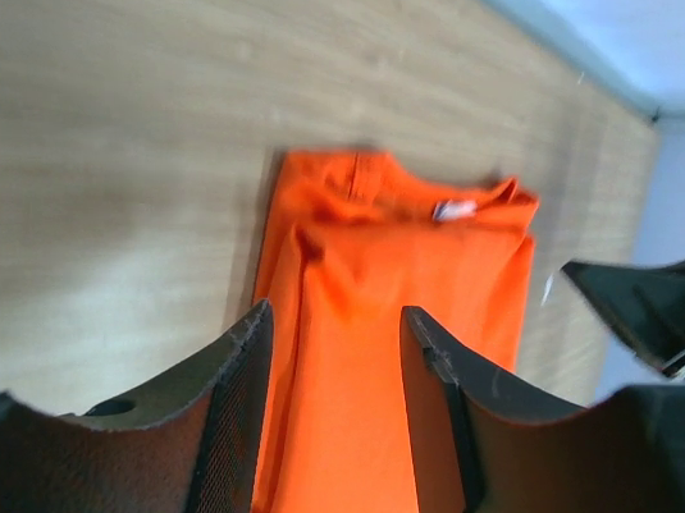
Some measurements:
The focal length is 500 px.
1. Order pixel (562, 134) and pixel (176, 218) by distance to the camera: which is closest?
Pixel (176, 218).
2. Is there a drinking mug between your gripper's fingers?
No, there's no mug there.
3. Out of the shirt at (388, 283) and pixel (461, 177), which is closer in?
The shirt at (388, 283).
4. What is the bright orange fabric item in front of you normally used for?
Wearing as clothing
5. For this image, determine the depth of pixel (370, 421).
260 mm.
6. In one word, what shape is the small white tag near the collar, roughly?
Rectangular
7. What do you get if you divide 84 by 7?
Dividing 84 by 7 gives 12.
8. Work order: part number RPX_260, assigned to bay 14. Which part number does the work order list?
RPX_260
